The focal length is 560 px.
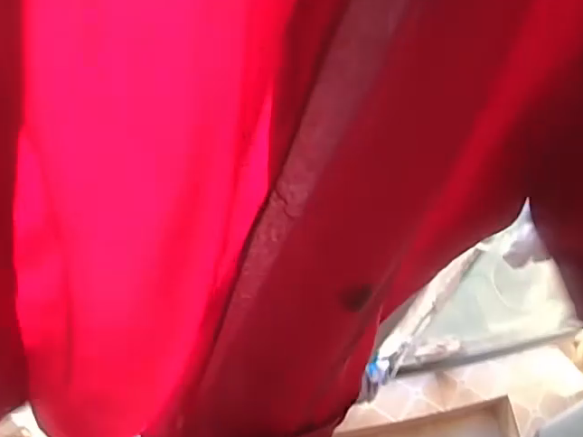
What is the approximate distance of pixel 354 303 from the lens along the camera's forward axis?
0.243m

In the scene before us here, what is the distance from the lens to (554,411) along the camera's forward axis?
1483 mm

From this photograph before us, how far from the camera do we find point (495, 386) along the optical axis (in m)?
1.476

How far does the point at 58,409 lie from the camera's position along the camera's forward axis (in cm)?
38.7

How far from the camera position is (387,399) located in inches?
55.69
